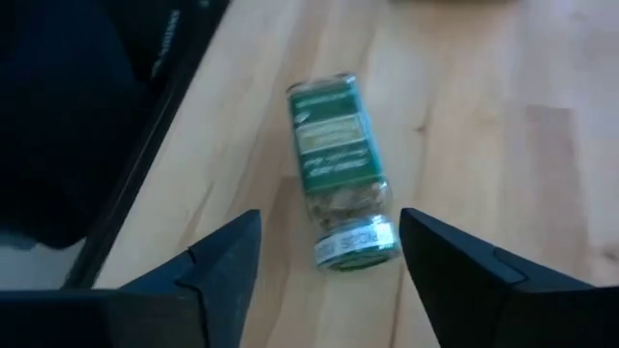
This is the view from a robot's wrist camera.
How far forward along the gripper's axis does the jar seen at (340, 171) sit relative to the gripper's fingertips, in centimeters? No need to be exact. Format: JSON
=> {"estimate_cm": 5}
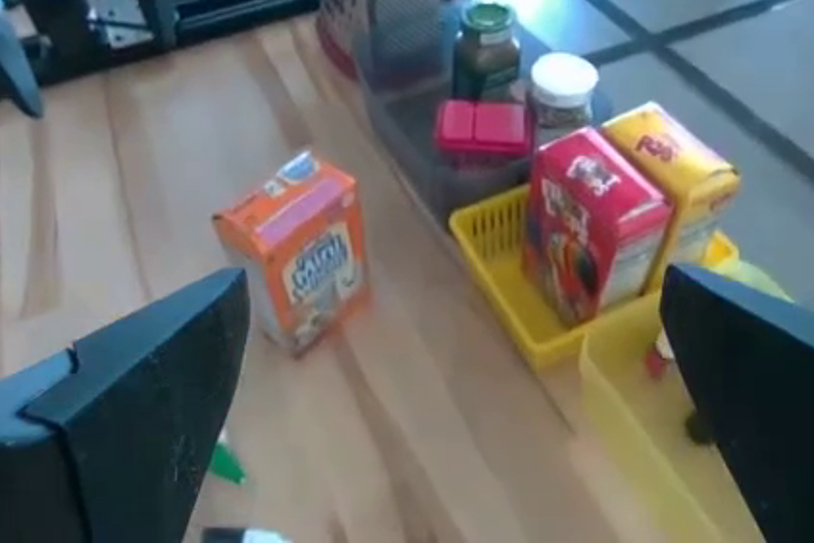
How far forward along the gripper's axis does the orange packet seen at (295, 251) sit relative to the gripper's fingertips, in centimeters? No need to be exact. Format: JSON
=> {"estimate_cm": 22}
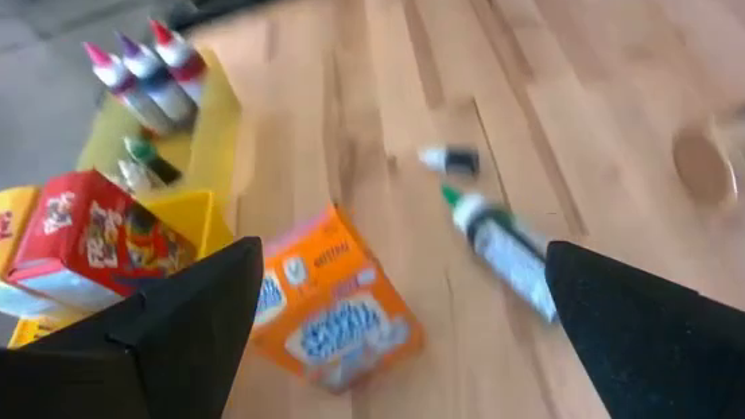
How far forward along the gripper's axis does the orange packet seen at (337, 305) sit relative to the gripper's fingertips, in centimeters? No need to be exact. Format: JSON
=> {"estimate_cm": 8}
